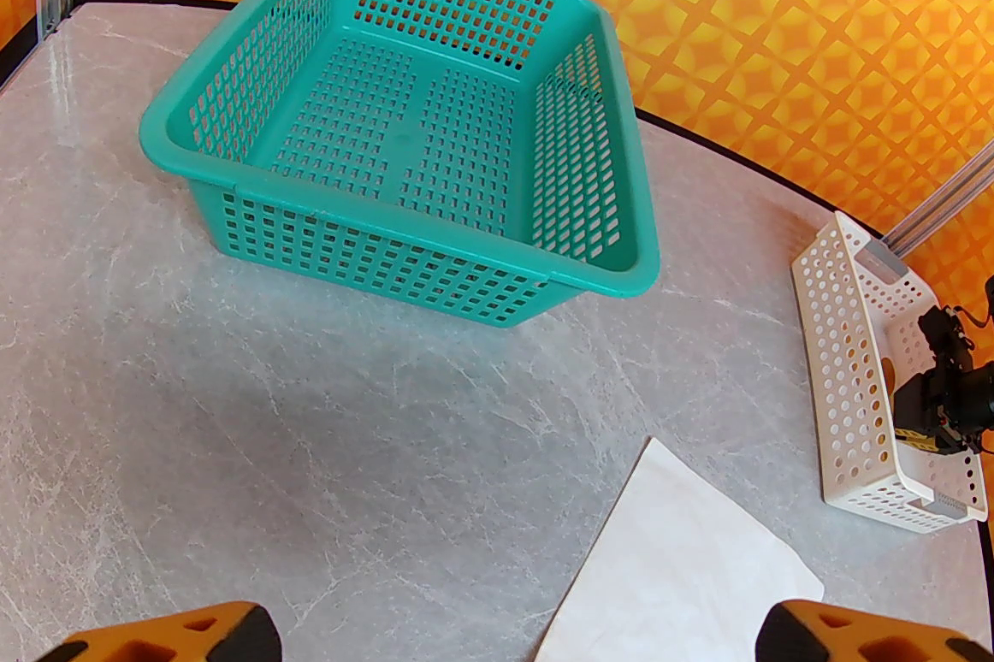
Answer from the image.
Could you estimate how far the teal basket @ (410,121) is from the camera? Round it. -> 42 centimeters.
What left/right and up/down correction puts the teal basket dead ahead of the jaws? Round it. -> Left by 5 centimeters / up by 5 centimeters.
